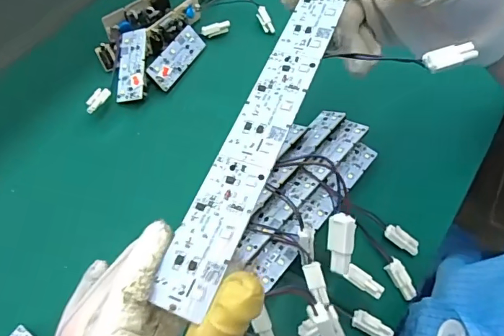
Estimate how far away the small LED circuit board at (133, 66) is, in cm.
37.6
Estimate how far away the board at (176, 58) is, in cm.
38.5
